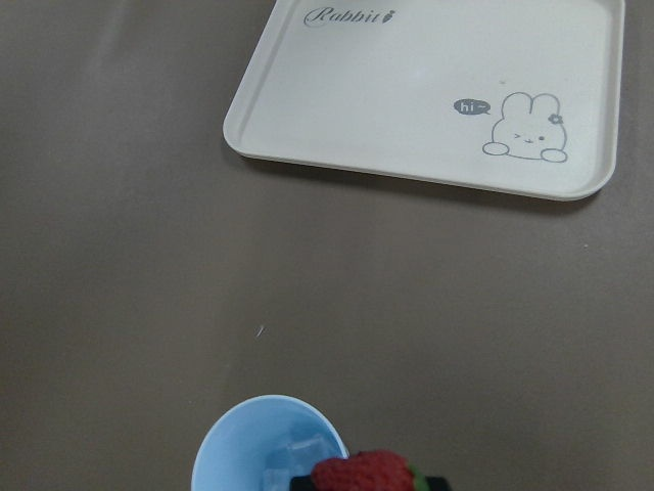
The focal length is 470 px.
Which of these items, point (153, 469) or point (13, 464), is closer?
point (153, 469)

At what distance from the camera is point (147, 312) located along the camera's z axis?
1.194ft

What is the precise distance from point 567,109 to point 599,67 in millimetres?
49

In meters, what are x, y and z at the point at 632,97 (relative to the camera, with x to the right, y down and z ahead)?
(0.230, -0.111, 0.357)

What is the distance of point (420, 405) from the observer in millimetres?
297

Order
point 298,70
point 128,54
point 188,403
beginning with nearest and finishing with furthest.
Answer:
point 188,403, point 298,70, point 128,54

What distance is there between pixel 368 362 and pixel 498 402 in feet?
0.273

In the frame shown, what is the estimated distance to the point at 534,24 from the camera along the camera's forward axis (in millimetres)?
402

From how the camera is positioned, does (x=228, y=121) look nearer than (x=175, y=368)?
No

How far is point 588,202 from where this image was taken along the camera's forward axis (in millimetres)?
330

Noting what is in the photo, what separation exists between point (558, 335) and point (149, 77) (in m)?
0.433

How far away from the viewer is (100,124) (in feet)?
1.512

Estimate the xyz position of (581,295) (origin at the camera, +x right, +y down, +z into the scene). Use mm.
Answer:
(164, 33, 305)

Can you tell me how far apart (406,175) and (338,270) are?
0.089 metres

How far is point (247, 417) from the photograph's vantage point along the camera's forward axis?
24.3 centimetres

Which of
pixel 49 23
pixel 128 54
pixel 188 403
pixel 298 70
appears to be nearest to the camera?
pixel 188 403

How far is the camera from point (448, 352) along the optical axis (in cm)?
30.7

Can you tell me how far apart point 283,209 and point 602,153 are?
0.239 metres

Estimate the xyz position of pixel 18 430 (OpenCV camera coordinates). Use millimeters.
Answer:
(-227, 136, 344)

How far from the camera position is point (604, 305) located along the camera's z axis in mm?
300

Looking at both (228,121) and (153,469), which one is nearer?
(153,469)

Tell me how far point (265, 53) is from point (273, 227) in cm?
18.5

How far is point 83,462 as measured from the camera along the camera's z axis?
32.5cm
